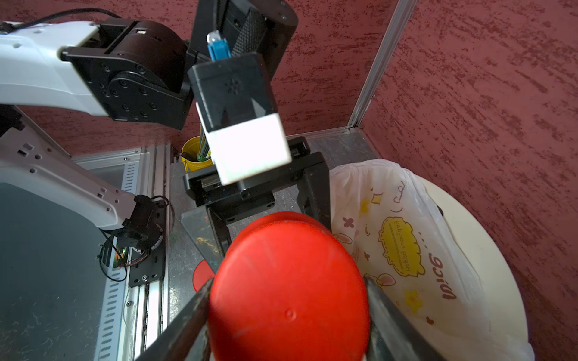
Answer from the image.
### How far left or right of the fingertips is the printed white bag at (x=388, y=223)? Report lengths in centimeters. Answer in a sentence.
Centering the tool tip on the printed white bag at (x=388, y=223) calls for a sideways translation of 17.9 cm to the right.

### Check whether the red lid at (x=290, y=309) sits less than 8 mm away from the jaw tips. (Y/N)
N.

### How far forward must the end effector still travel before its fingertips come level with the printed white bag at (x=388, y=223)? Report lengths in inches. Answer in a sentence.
Looking down the gripper's axis, the fingertips are behind the printed white bag at (x=388, y=223) by 8.8 in.

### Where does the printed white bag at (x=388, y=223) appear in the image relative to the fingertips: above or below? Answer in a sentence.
The printed white bag at (x=388, y=223) appears above the fingertips in the image.

